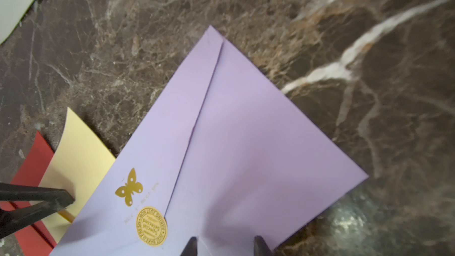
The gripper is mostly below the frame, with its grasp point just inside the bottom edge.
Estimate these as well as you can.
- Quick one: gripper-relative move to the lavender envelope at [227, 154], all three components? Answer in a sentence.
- The fingertips need to go 0.1 cm right, 4.2 cm up and 2.5 cm forward.
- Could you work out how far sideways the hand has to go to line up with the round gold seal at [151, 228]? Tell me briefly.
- Something like 5.1 cm left.
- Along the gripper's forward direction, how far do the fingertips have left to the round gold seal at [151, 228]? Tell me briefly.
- 2.0 cm forward.
